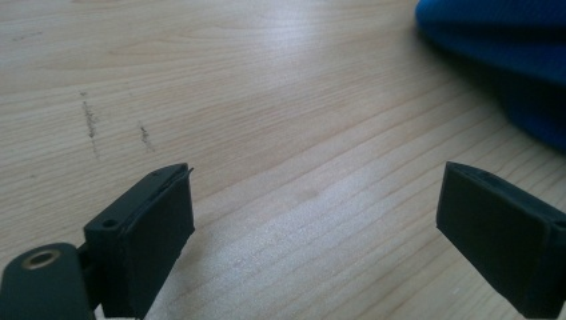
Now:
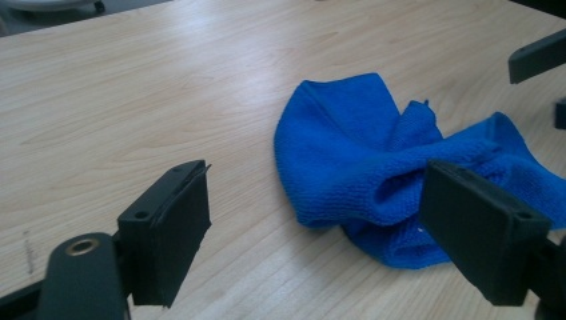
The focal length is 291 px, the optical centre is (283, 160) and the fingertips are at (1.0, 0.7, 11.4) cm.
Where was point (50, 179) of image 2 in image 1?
[108, 43]
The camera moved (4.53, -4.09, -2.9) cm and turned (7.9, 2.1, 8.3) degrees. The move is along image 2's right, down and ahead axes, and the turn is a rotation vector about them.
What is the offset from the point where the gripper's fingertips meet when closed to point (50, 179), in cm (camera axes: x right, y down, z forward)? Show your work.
In image 1: (108, 43)
Lens distortion: small
Corrected for the turn = (108, 43) rotated by (-7.9, -2.1, -8.3) degrees = (88, 111)
Parallax in y = 111 - 179 = -68 px
Pixels from centre = 111 - 160 = -49 px
Depth = (focal length * move down - pixels from centre * move ahead) / parallax = (291 * (-4.09) - (-49) * (-2.9)) / (-68) = (-1190.19 - 142.1) / (-68) = -1332.29 / (-68) = 19.6 cm
Right of the camera: about -15.9 cm
Down from the camera: about 1.3 cm
From the fingertips = (right, down, depth) - fingertips = (-15.9, 1.3, 19.6) - (1.0, 0.7, 11.4) = (-16.9, 0.6, 8.2) cm
Between the fingers? no
